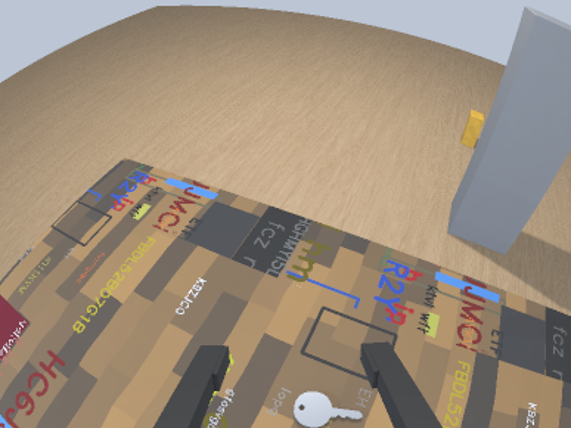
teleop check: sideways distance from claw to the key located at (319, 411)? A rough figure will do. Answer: 17 mm to the right
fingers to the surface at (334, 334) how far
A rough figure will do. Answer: 100 mm
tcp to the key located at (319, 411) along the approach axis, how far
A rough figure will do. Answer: 45 mm
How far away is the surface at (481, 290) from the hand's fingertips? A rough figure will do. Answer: 209 mm
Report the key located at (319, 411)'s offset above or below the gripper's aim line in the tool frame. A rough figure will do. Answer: 65 mm down
